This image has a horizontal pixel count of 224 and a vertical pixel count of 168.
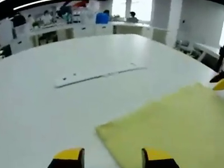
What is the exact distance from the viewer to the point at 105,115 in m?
0.21

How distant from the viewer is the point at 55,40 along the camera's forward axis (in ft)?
13.18

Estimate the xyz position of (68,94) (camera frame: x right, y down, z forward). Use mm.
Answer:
(-99, 23, 256)

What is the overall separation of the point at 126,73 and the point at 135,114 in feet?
0.55

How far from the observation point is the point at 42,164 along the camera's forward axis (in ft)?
0.39

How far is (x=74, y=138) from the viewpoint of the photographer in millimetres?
164

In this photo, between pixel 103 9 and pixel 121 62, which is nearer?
pixel 121 62

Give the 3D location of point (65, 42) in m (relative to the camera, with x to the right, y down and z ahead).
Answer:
(-0.300, -0.278, 0.700)

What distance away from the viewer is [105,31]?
2.17 m

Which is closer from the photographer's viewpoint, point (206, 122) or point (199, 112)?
point (206, 122)

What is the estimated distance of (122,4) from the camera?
496.4 cm

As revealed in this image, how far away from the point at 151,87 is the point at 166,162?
0.774 feet

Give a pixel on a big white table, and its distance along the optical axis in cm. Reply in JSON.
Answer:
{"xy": [13, 113], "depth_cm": 19.4}

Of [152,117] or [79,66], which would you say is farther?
[79,66]

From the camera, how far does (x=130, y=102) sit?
9.48 inches

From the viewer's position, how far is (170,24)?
3.19 meters

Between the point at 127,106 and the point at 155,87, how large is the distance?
109 millimetres

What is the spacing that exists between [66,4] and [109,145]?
6.51m
